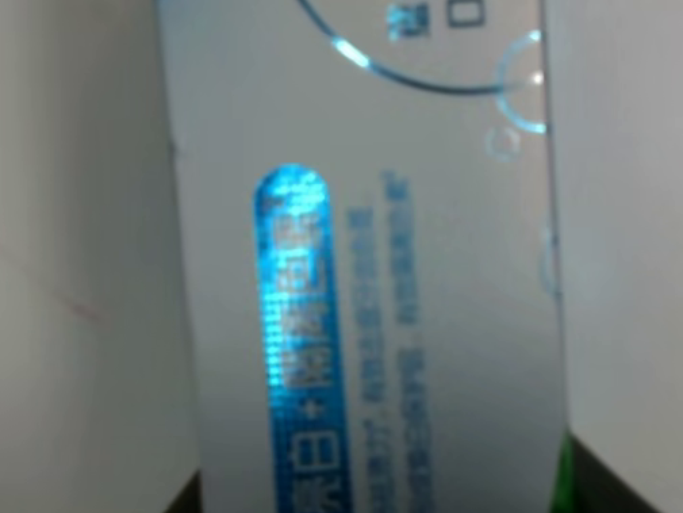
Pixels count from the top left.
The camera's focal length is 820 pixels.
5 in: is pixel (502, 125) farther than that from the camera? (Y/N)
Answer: N.
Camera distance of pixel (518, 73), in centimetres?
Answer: Roughly 8.4 cm.
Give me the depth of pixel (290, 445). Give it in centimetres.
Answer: Roughly 8.7 cm.
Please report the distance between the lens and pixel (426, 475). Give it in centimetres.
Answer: Roughly 8.7 cm.
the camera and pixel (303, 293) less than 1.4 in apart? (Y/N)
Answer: N.
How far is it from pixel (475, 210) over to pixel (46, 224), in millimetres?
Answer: Roughly 106 mm.
